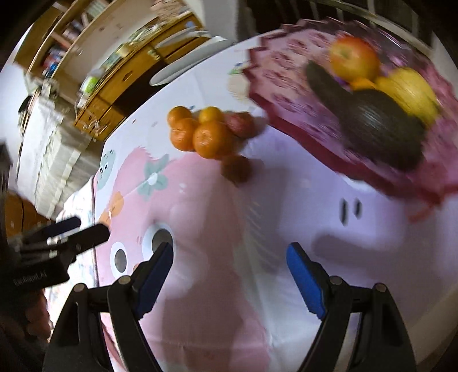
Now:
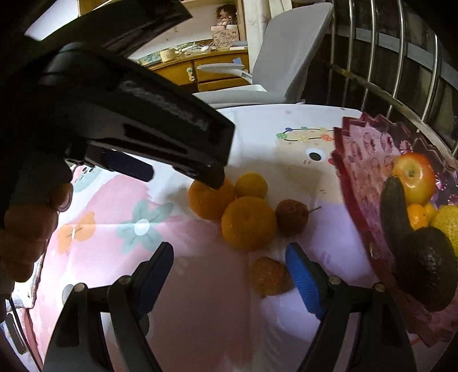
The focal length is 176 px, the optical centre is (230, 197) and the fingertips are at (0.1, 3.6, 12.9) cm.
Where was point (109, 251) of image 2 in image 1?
[137, 207]
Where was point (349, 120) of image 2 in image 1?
[265, 38]
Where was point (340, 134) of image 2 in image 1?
[252, 52]
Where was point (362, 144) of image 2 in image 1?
[289, 50]
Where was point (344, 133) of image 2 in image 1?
[259, 49]
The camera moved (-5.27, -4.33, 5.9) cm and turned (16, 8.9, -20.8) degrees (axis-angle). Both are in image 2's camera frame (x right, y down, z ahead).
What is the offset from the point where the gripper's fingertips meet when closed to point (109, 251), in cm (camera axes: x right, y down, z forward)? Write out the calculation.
In image 1: (137, 207)
Lens distortion: too large to triangulate
Depth ≈ 16.2 cm
Right of the camera ≈ -14.0 cm
Down from the camera ≈ 6.3 cm
Offset = (right, down, depth) - fingertips = (-14.0, 6.3, 16.2) - (0.1, 3.6, 12.9) = (-14.1, 2.7, 3.3) cm
Between the fingers? no
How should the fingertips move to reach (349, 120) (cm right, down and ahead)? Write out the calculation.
In image 1: (265, 38)
Lens distortion: noticeable, but triangulation still works here
Without the rotation = (265, 38) rotated by (-16, -8.9, 20.8) degrees = (270, 126)
Disparity in x = 270 - 349 = -79 px
Pixels from centre = 270 - 230 = 40 px
Depth = (focal length * move right - pixels from centre * move ahead) / disparity = (176 * (-5.27) - 40 * 5.9) / (-79) = (-927.52 - 236) / (-79) = -1163.52 / (-79) = 14.7 cm
Right of the camera ≈ 13.1 cm
Down from the camera ≈ -8.4 cm
Offset = (right, down, depth) - fingertips = (13.1, -8.4, 14.7) - (0.1, 3.6, 12.9) = (13.0, -12.0, 1.8) cm
Between the fingers? no
